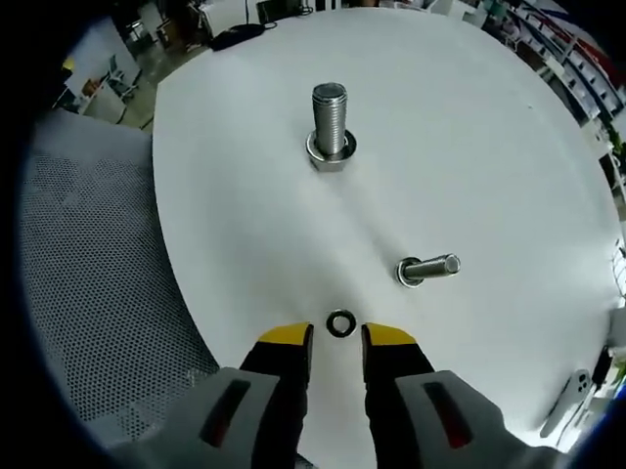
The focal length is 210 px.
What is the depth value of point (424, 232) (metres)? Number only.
0.143
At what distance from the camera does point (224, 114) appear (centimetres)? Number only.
17.9
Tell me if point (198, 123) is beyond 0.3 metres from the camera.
no
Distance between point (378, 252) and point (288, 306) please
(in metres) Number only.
0.072
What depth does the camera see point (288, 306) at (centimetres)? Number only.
13.3
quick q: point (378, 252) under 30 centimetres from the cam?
yes
